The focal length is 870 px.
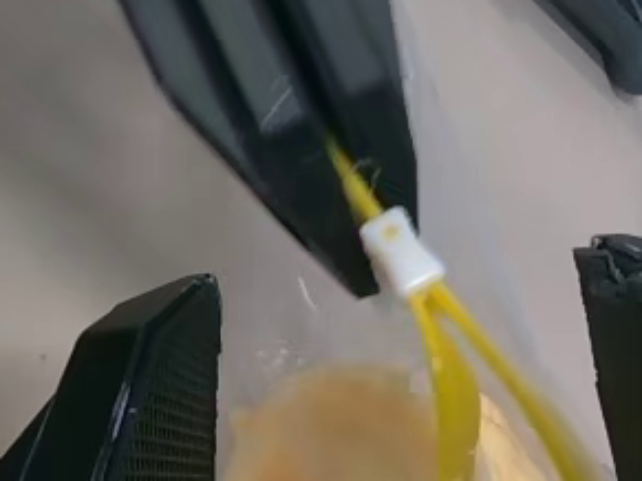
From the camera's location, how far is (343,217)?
0.407ft

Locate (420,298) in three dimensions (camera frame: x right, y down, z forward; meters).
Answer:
(0.013, 0.008, 0.117)

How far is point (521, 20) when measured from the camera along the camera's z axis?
513mm

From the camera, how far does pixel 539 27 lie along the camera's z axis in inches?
20.62

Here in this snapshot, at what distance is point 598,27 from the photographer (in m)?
0.533

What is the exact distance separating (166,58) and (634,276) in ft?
0.226

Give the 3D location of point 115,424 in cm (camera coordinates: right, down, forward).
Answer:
(-1.6, 1.5, 7.0)

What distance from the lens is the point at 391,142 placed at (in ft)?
0.412

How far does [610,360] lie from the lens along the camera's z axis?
0.292 feet

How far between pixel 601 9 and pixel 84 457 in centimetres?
52.2

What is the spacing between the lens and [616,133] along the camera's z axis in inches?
22.34

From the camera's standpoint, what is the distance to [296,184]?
0.398ft

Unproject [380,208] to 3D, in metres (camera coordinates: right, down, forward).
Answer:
(0.009, -0.005, 0.125)

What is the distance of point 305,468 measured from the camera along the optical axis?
0.179 metres
